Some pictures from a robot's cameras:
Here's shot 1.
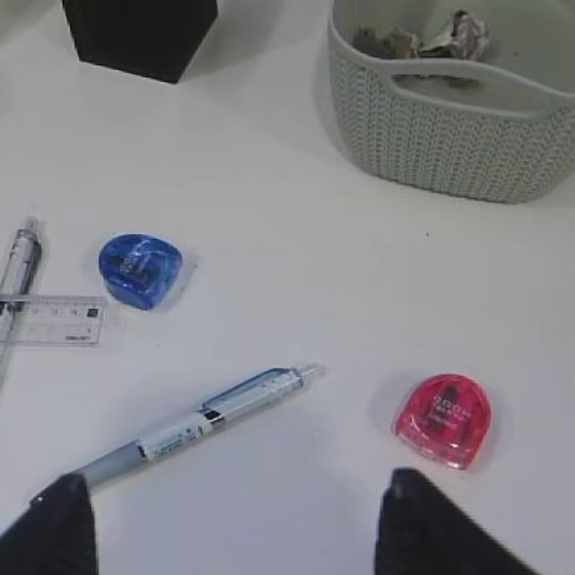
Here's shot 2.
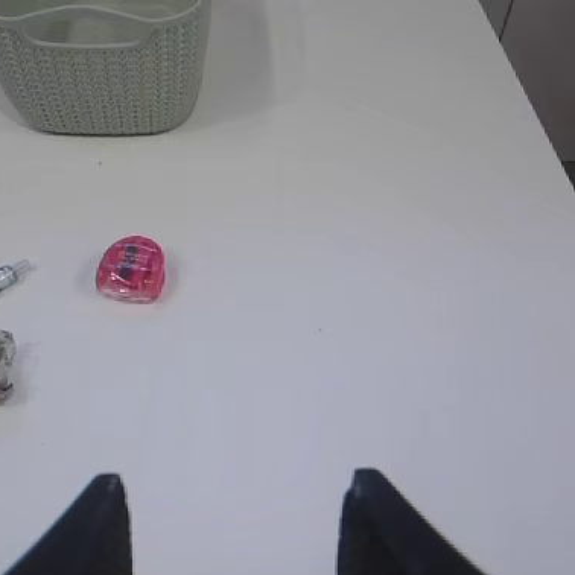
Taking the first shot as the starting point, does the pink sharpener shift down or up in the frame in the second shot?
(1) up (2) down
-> 1
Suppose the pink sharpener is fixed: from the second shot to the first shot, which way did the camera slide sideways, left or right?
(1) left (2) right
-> 1
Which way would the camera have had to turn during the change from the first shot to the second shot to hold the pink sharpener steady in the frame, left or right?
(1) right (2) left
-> 2
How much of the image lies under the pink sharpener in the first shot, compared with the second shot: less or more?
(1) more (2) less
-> 2
